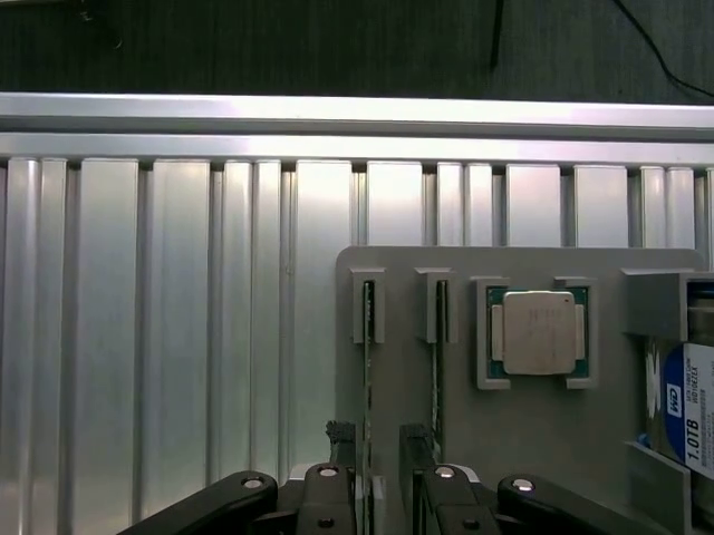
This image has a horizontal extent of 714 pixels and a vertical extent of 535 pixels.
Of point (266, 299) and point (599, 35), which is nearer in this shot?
point (266, 299)

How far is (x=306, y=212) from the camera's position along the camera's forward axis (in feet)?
0.805

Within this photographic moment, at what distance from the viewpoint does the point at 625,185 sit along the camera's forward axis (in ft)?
0.830

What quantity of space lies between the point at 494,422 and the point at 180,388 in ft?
0.566

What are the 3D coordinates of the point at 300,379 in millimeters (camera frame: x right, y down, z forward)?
(-30, 58, 240)

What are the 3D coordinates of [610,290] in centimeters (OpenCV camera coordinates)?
(14.2, 1.0, 24.3)

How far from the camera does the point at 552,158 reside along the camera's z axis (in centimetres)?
25.2

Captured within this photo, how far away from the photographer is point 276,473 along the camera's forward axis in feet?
0.788

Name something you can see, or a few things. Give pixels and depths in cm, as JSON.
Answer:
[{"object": "grey holder", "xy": [536, 436], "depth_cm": 23.7}, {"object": "ribbed aluminium table", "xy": [180, 336], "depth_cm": 24.1}, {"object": "hard drive", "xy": [686, 418], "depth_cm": 20.7}, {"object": "processor chip", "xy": [538, 332], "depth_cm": 22.6}]

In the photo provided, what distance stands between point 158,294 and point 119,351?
38 mm

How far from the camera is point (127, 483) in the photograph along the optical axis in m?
0.237

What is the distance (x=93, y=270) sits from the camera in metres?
0.241

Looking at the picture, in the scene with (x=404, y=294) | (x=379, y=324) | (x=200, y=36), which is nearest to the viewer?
(x=379, y=324)

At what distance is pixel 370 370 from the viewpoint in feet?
0.772

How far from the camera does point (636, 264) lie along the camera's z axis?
0.245m

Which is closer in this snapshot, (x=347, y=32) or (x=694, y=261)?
(x=694, y=261)

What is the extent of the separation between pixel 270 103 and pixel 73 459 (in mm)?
226

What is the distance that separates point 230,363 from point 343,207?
0.107 meters
